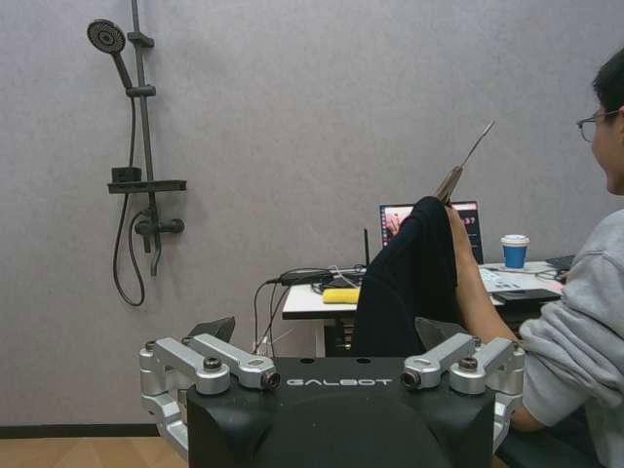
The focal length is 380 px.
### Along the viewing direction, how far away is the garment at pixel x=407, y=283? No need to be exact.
The depth is 52 centimetres.

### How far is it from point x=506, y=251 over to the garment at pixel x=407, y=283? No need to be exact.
97 centimetres

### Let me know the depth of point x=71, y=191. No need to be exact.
It's roughly 157 centimetres from the lens.

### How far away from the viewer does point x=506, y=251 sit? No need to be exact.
That's 132 centimetres.

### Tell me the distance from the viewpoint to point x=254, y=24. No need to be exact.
That's 144 centimetres.

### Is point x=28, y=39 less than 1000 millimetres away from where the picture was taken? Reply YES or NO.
NO

